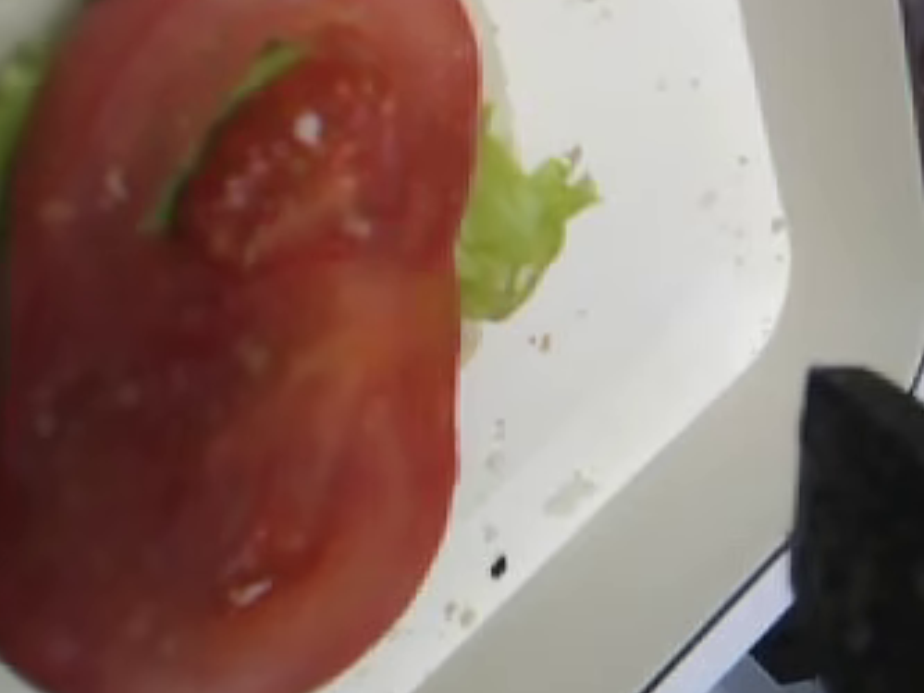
Operator: What's the approach-axis offset to the tomato slice @ (237, 356) from the fingertips?
Robot: 2.2 cm along the approach axis.
Operator: Do I correct left or right to get aligned with the tomato slice @ (237, 356)?
Robot: left
